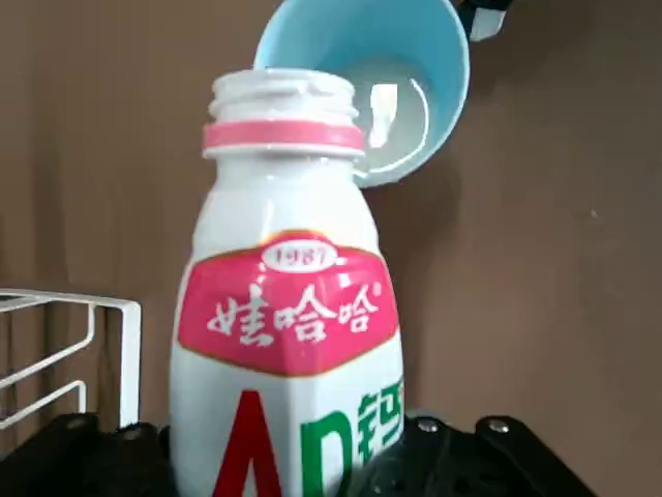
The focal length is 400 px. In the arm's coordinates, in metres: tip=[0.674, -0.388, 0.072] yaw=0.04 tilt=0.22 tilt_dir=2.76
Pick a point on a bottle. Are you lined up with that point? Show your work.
Bottle: pixel (284, 310)
Where the gripper would land: (346, 338)
Error right in the picture ≈ 0.015 m (measured in the arm's xy plane; from this camera angle, the point appears left of the landing spot)
Error up in the picture ≈ 0.042 m
Picture right, in the arm's axes = (cos(yaw), sin(yaw)) = (cos(0.04), sin(0.04)) = (0.999, 0.040)
Picture up, in the arm's axes = (-sin(yaw), cos(yaw)) = (-0.040, 0.999)
Move = error right × picture right + error up × picture up = 0.015 × (0.999, 0.040) + 0.042 × (-0.040, 0.999) = (0.013, 0.043) m
Goal = tip + move = (0.674, -0.388) + (0.013, 0.043) = (0.687, -0.345) m
Length of the move = √(0.013² + 0.043²) = 0.045 m
Lined up (within 0.02 m)? 0.045 ≥ 0.02, so no
